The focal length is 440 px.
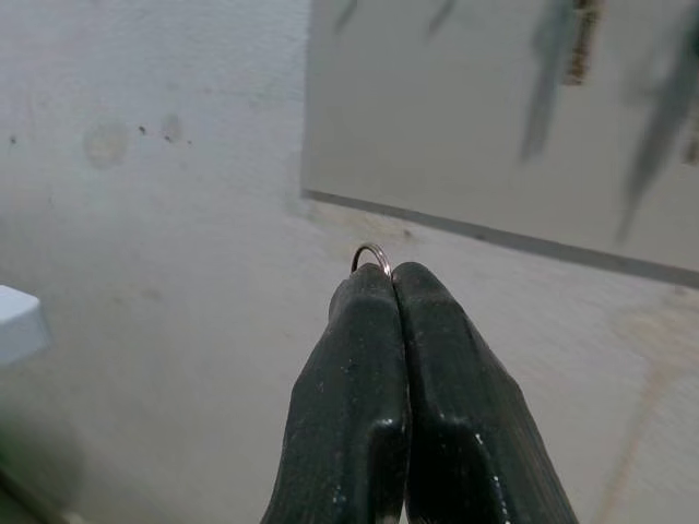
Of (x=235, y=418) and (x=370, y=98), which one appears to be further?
(x=235, y=418)

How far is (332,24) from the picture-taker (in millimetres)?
292

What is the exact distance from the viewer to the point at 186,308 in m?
0.47

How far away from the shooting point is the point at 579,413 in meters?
0.30

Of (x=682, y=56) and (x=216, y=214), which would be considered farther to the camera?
(x=216, y=214)

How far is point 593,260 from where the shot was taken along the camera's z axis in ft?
0.86

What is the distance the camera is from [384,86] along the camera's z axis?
0.945 ft

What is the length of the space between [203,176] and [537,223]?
0.920 feet

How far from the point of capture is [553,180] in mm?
258

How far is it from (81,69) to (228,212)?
0.21m

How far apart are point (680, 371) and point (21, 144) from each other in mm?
667

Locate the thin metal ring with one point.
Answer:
(371, 257)

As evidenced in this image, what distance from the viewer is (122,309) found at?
0.53 m

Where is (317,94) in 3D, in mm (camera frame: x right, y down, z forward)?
(-24, -117, 315)

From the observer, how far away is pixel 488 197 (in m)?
0.28

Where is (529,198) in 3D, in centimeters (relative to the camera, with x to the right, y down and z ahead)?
(10.7, -3.6, 26.7)

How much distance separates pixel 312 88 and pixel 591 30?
17.4 cm
